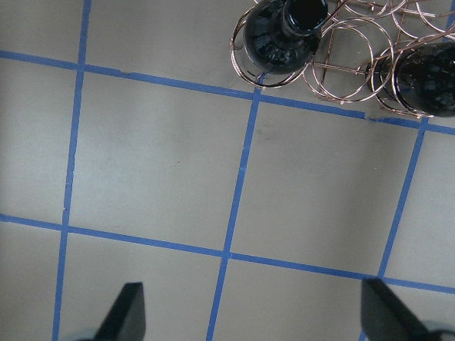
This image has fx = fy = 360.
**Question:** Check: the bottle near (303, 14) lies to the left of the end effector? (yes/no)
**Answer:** no

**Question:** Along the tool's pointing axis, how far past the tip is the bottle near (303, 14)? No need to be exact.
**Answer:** 8 centimetres from the fingertips.

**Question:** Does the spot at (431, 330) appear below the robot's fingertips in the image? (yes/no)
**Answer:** Yes.

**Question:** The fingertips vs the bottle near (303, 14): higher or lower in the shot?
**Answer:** The fingertips are lower in the shot.

